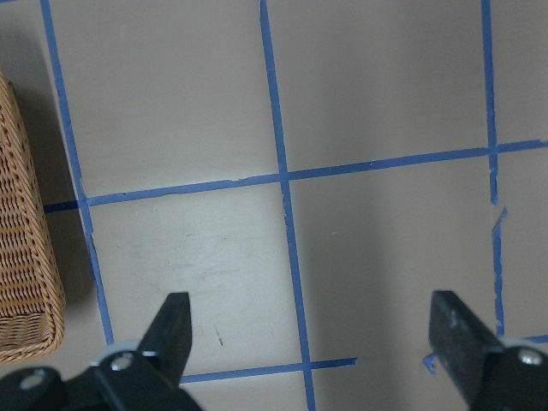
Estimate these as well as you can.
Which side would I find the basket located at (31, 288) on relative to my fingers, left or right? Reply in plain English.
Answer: Measured against the claw, the basket lies left.
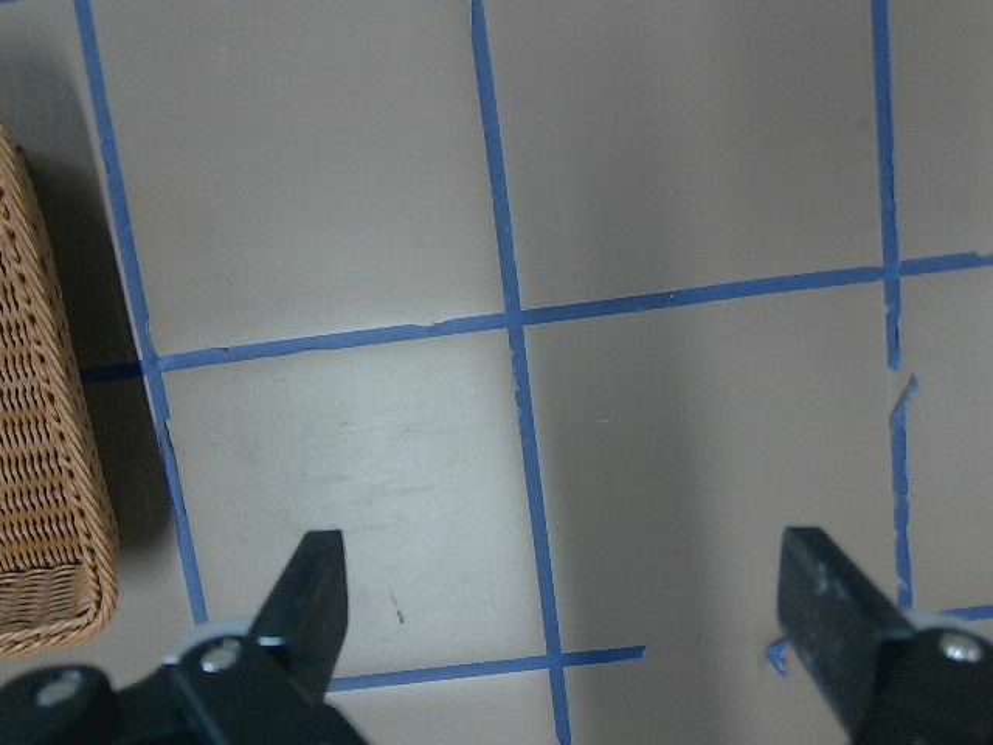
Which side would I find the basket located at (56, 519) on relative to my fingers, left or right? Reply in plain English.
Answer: Measured against the claw, the basket lies left.
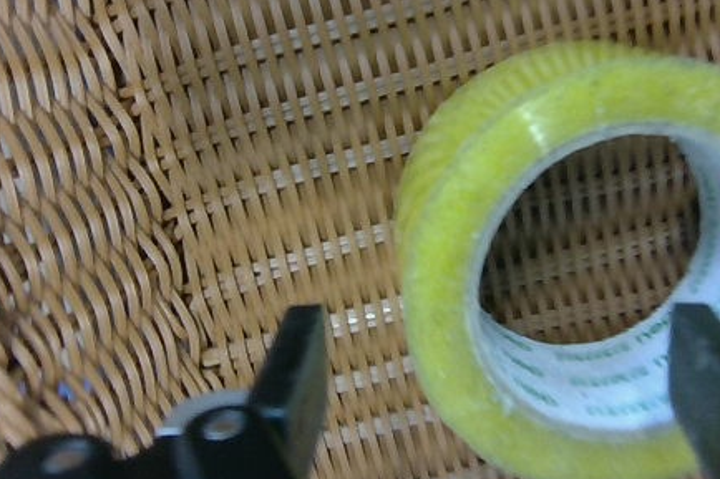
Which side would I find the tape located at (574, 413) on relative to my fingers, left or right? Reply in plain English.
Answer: Measured against the claw, the tape lies right.
